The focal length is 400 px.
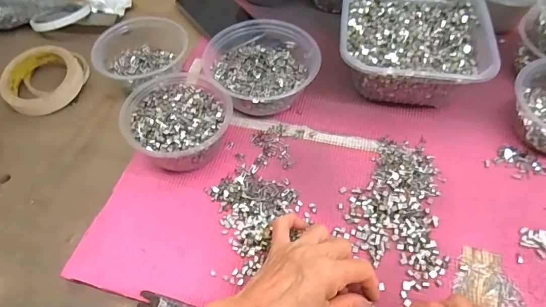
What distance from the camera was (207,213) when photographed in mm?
415

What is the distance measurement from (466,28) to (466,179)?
200 mm

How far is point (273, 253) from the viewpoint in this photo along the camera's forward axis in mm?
342

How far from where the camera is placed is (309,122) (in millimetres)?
487

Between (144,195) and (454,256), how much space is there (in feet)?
1.06

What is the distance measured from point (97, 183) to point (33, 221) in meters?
0.07

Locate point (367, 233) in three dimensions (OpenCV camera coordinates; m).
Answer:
(0.095, 0.080, 0.398)

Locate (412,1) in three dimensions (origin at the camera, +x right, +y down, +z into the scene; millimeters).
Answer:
(185, -203, 527)

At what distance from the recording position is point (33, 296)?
1.239ft

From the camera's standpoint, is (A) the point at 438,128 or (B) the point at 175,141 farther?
(A) the point at 438,128

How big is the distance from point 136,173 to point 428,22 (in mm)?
413

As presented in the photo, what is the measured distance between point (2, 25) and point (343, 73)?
1.676ft

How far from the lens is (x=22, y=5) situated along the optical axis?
599mm

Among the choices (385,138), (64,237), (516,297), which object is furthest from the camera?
(385,138)

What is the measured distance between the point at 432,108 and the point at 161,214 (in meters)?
0.34

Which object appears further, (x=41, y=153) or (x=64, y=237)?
(x=41, y=153)

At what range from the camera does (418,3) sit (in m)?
0.53

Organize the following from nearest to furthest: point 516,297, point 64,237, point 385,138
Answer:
point 516,297, point 64,237, point 385,138

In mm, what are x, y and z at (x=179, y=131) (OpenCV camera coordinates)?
(-98, -23, 416)

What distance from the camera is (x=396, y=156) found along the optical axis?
0.45 metres

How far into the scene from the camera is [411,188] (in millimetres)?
425

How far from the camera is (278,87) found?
0.46 metres

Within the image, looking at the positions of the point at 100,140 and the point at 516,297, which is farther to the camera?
the point at 100,140
